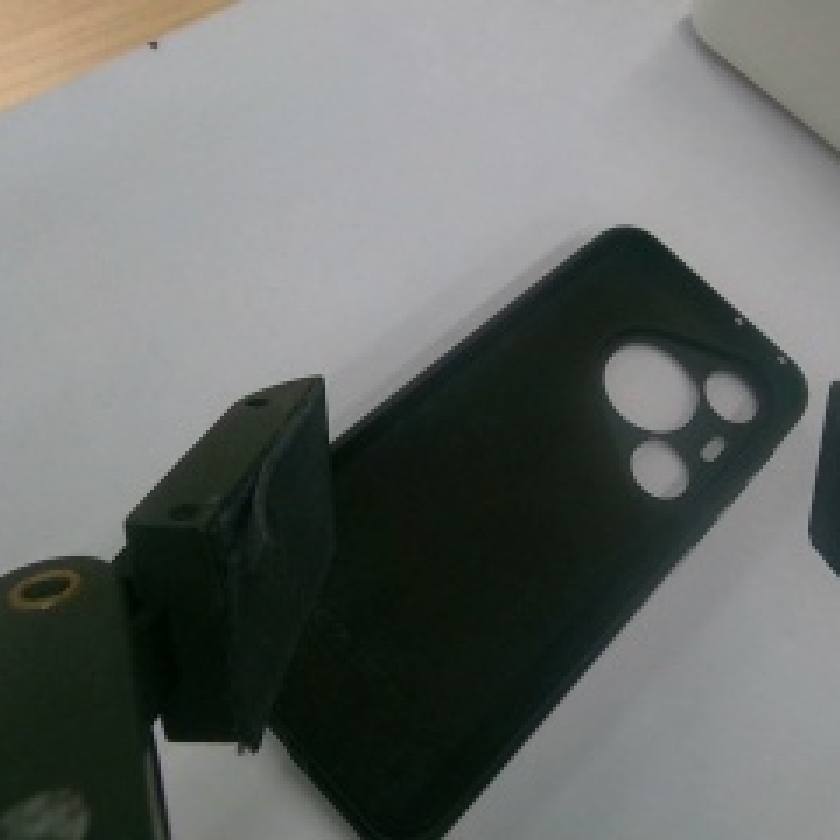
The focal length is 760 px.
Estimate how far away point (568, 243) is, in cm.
23.7
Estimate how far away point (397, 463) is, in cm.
19.2
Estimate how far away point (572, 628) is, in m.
0.185
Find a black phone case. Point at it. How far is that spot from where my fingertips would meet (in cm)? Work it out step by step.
Where the fingertips would meet: at (564, 434), depth ≈ 11.2 cm
Black phone case: at (509, 547), depth ≈ 18.9 cm
Forward = object depth − fingertip depth = 18.9 − 11.2 = 7.7 cm
Right of the fingertips ≈ -0.7 cm
Down from the fingertips ≈ 3.0 cm
Total distance = √(forward² + right² + down²) = √(7.7² + (-0.7)² + 3.0²) = 8.3 cm
